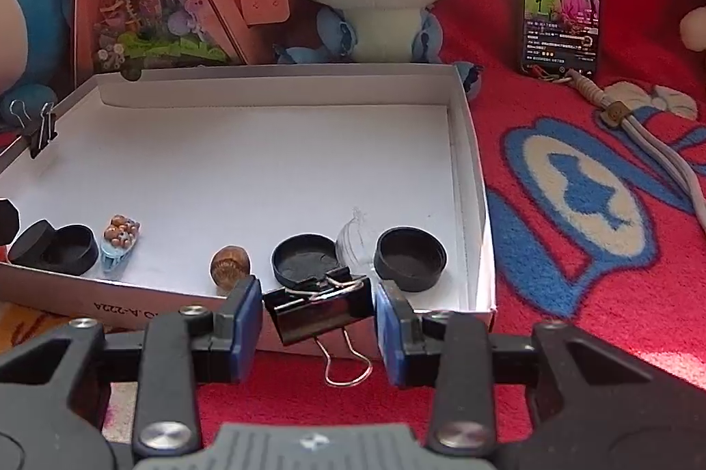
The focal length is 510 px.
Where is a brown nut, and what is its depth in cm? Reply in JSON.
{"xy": [229, 260], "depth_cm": 23.3}
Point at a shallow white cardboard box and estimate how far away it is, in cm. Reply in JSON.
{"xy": [252, 158], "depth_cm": 33.2}
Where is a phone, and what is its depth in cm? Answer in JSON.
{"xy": [560, 35], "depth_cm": 40.7}
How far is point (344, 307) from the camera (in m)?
0.134
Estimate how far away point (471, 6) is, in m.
0.430
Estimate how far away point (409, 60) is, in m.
0.374
